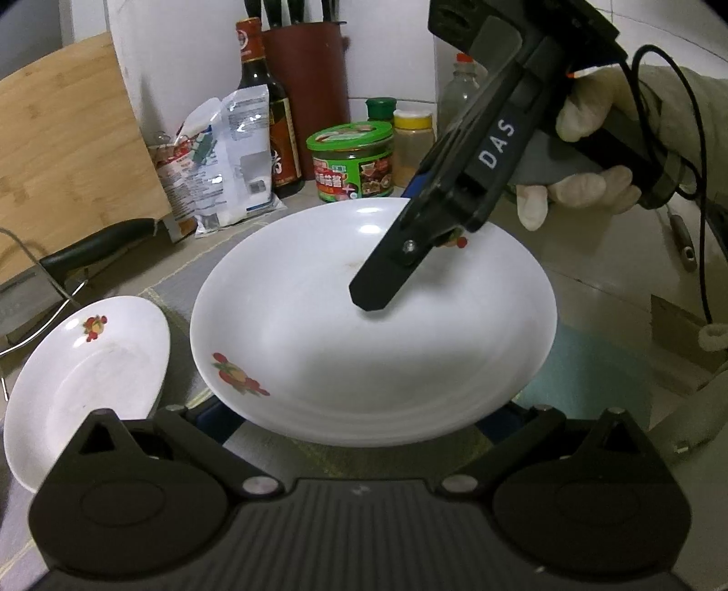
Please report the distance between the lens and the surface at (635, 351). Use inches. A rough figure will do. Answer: 8
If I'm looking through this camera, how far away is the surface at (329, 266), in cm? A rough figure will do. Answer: 21
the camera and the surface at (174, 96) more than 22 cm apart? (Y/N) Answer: Y.
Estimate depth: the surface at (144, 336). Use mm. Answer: 221
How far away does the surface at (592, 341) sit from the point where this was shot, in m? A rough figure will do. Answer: 0.21
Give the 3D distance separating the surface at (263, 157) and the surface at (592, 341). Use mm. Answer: 373
